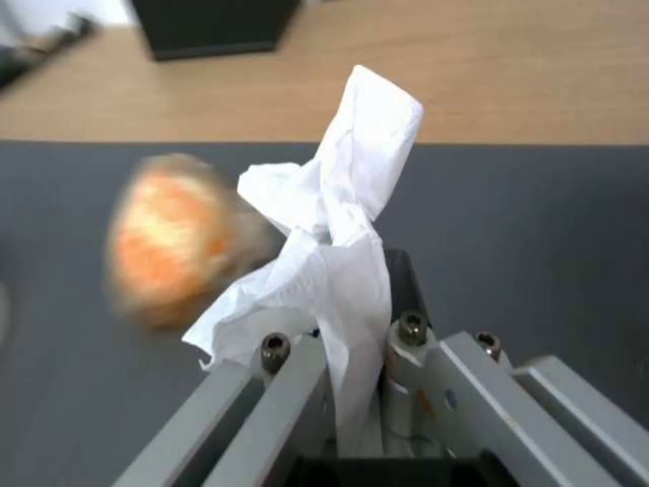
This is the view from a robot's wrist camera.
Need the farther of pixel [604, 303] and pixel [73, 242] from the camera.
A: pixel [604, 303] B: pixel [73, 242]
B
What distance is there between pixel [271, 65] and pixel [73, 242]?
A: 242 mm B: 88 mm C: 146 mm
A
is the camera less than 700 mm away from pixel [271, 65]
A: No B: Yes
B
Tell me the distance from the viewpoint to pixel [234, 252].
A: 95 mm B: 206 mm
B
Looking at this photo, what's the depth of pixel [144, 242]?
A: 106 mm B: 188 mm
B
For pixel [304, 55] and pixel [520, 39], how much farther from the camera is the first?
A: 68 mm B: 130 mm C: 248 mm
A
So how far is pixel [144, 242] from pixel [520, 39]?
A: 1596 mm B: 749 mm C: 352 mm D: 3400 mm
C
